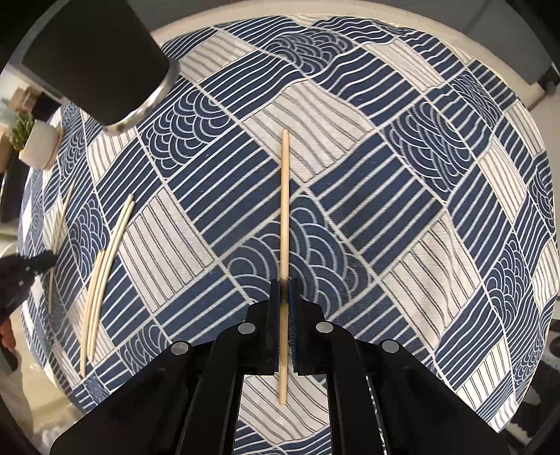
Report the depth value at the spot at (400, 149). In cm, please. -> 14.0 centimeters.
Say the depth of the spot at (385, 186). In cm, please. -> 13.9 centimeters.
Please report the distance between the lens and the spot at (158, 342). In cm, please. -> 14.2 centimeters.
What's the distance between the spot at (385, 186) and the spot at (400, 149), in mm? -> 36 millimeters.
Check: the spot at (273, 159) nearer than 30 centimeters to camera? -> Yep.
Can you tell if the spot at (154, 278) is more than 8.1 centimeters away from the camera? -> Yep.
